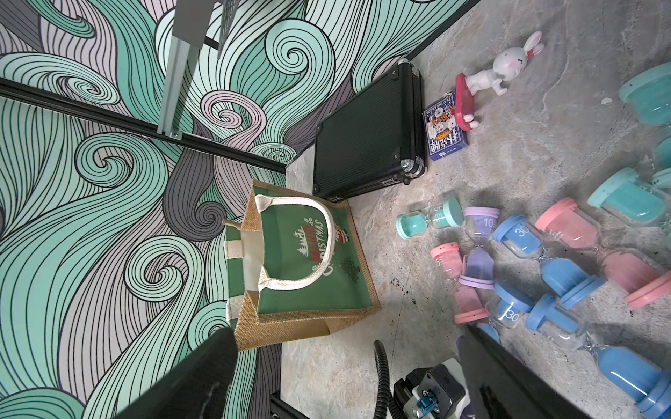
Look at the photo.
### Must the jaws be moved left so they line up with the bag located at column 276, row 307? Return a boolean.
true

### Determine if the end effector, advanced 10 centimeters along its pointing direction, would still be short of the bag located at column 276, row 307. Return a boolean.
true

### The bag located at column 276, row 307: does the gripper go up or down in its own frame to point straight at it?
down

